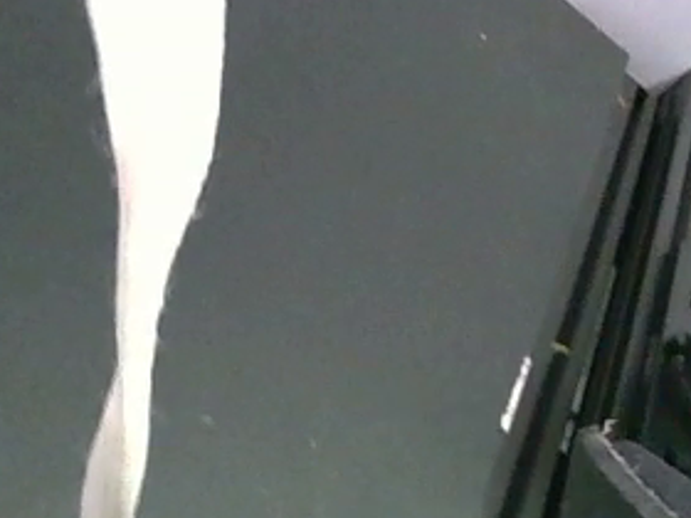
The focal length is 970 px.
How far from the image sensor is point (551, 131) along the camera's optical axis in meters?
0.543

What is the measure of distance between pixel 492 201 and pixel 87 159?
0.687 ft

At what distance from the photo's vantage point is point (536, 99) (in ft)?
1.816

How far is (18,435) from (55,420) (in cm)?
1.2

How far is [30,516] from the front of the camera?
10.63 inches

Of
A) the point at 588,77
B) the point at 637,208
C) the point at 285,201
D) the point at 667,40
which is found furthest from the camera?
the point at 667,40

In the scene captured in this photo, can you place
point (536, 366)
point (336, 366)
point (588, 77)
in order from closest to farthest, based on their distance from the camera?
point (336, 366), point (536, 366), point (588, 77)

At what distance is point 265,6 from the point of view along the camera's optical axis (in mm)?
457

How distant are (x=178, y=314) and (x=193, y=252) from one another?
0.028 m

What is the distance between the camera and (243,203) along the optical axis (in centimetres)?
37.9

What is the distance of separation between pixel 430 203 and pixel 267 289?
0.372 ft

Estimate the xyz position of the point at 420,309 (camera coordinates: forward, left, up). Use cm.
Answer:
(40.6, -3.0, -2.0)

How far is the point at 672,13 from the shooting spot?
2.161 feet

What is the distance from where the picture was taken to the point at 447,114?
49.4cm

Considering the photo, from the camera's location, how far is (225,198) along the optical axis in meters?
0.376

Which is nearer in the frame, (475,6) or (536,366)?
(536,366)

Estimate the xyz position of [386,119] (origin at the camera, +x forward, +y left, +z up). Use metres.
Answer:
(0.463, -0.019, 0.067)

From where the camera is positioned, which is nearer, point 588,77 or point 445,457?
point 445,457

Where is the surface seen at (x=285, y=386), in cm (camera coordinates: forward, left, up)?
(34.5, 2.2, -4.4)

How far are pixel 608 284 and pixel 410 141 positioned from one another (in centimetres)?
12.4

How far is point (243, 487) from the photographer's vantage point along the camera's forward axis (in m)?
0.315

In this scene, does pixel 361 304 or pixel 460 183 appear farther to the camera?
pixel 460 183

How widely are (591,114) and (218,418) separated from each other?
34.6 cm
